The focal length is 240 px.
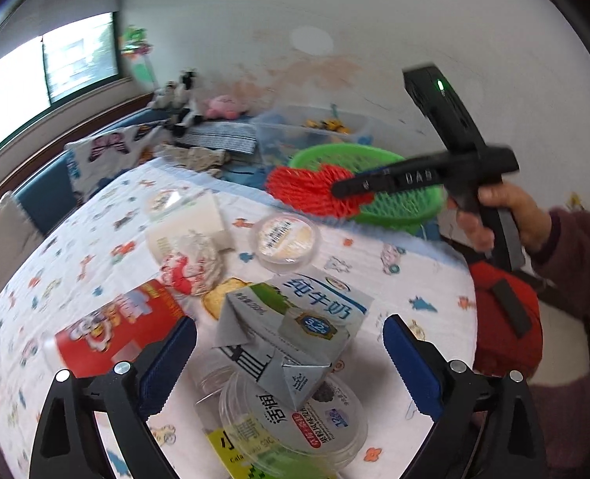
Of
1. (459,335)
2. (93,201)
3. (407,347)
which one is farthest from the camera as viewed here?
(93,201)

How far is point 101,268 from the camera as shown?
0.803ft

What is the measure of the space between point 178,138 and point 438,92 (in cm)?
132.4

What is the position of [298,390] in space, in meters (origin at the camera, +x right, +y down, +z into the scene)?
(0.002, 0.073, 0.101)

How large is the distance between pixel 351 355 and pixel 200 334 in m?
0.132

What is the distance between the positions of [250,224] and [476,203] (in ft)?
0.851

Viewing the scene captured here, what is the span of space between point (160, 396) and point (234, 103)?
4.242 feet

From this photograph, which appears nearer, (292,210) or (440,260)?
(440,260)

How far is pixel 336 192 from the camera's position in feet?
0.770

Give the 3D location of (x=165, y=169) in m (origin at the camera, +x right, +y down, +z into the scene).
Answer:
(-0.273, -0.151, 0.442)

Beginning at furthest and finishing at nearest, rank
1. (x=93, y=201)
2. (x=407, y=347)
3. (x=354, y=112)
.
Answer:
(x=354, y=112) → (x=93, y=201) → (x=407, y=347)

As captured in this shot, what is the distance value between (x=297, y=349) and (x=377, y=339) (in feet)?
0.389

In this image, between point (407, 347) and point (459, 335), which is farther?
point (459, 335)

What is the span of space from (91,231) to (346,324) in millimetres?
425

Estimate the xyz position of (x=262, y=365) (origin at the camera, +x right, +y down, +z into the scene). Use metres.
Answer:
(-0.016, 0.064, 0.110)

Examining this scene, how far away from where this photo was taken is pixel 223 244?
23.7cm

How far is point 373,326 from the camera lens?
0.198 meters

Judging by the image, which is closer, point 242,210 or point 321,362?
point 321,362

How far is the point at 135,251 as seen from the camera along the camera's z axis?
0.268 meters

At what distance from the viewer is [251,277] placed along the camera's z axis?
0.786 feet

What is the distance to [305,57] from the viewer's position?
84.1 centimetres

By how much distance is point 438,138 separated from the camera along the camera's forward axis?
80.8 centimetres

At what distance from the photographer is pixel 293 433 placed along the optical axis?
0.090 metres
